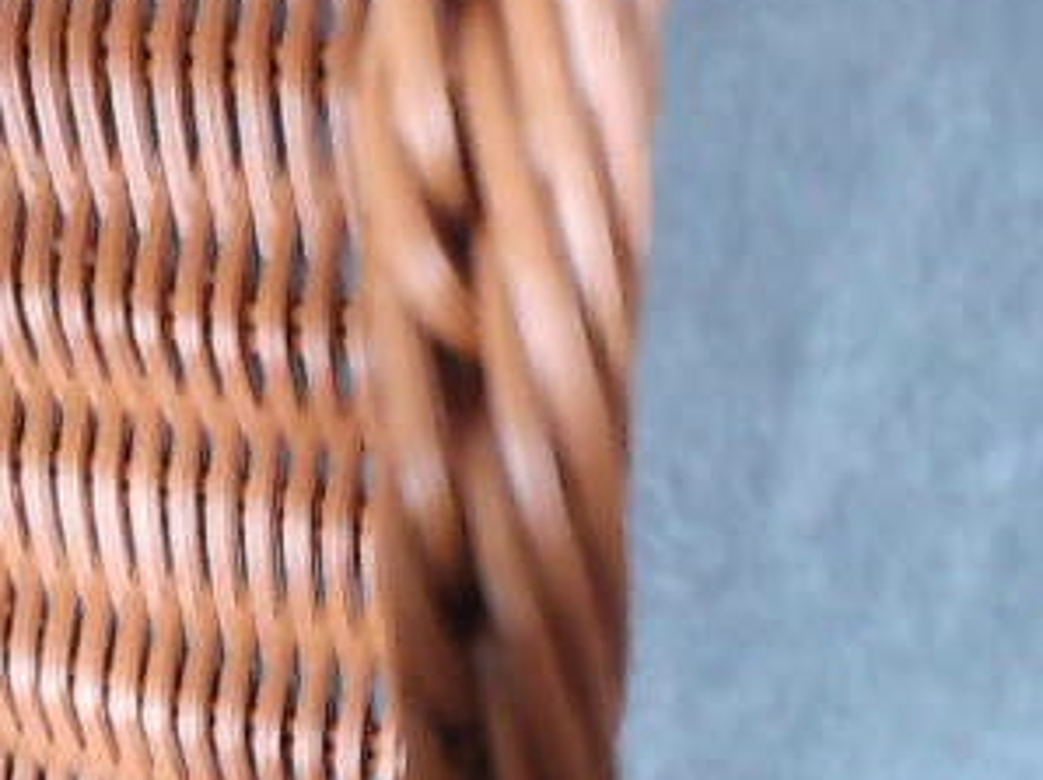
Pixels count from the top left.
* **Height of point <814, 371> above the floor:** 0.0 centimetres
